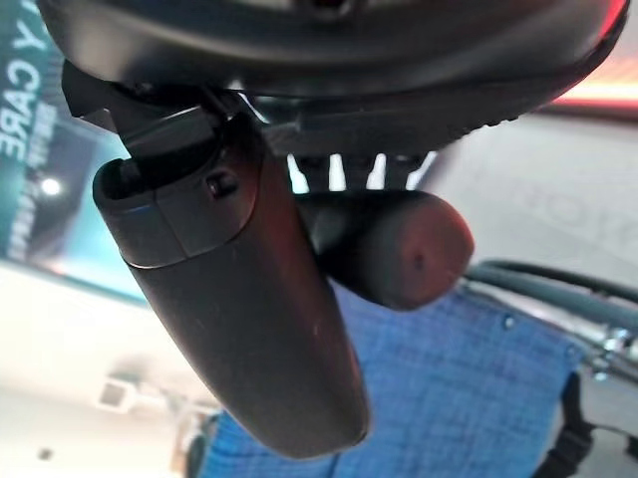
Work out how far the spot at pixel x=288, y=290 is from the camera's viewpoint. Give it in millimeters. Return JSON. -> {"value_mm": 67}
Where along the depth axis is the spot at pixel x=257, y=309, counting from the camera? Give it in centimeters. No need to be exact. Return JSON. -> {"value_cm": 7}
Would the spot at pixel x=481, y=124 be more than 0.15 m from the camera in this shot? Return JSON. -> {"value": false}
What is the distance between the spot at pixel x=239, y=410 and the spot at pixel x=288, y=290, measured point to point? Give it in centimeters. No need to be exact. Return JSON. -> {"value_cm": 4}
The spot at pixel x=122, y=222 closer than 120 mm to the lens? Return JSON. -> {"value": true}
